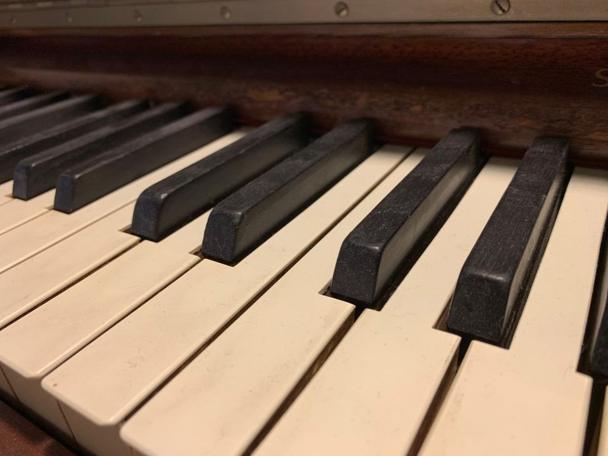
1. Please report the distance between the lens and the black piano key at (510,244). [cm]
22 centimetres
